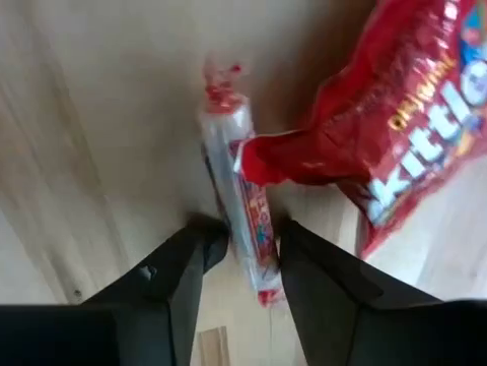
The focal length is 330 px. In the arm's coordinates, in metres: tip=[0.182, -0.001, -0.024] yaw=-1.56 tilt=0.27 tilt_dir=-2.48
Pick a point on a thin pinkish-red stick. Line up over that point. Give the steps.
Thin pinkish-red stick: pixel (242, 204)
Where the gripper would land: (247, 238)
Offset right in the image ≈ -0.005 m
Offset up in the image ≈ 0.024 m
Image right, in the arm's axes = (cos(yaw), sin(yaw)) = (cos(-1.56), sin(-1.56)) = (0.011, -1.000)
Image up, in the arm's axes = (-sin(yaw), cos(yaw)) = (1.000, 0.011)
Move = offset right × image right + offset up × image up = -0.005 × (0.011, -1.000) + 0.024 × (1.000, 0.011) = (0.024, 0.005) m
New position = tip + move = (0.182, -0.001) + (0.024, 0.005) = (0.206, 0.004) m
Length of the move = √(0.024² + 0.005²) = 0.025 m
Lined up already (within 0.02 m)? 0.025 ≥ 0.02, so no
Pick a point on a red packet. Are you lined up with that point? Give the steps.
Red packet: pixel (400, 133)
Where the gripper would land: (247, 238)
Offset right in the image ≈ 0.025 m
Offset up in the image ≈ 0.046 m
Image right, in the arm's axes = (cos(yaw), sin(yaw)) = (cos(-1.56), sin(-1.56)) = (0.011, -1.000)
Image up, in the arm's axes = (-sin(yaw), cos(yaw)) = (1.000, 0.011)
Move = offset right × image right + offset up × image up = 0.025 × (0.011, -1.000) + 0.046 × (1.000, 0.011) = (0.046, -0.024) m
New position = tip + move = (0.182, -0.001) + (0.046, -0.024) = (0.228, -0.025) m
Length of the move = √(0.046² + (-0.024)²) = 0.052 m
Lined up (within 0.02 m)? 0.052 ≥ 0.02, so no
